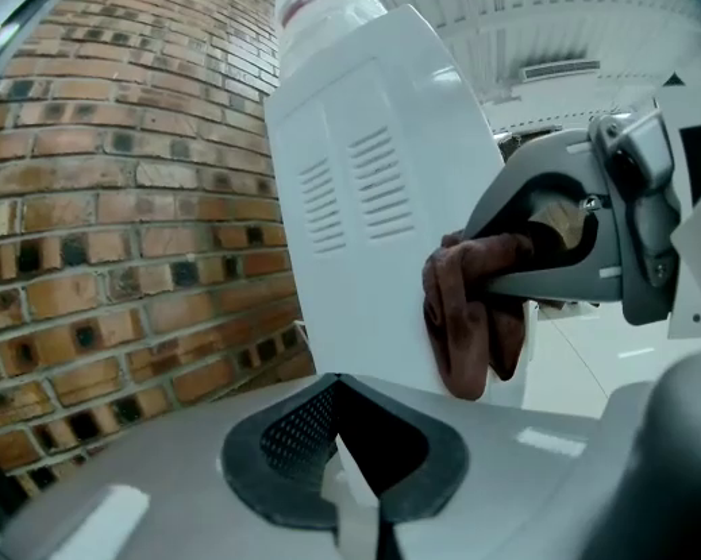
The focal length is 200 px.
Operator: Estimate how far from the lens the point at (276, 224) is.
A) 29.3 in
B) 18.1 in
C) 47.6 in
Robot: B)
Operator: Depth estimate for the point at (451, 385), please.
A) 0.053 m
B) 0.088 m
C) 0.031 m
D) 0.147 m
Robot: D)
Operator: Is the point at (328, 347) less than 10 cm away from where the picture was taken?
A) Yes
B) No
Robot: B)
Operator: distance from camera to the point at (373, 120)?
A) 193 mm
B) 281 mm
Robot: A)
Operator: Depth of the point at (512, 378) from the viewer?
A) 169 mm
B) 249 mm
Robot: A)
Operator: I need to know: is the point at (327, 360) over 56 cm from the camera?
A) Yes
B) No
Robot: B)
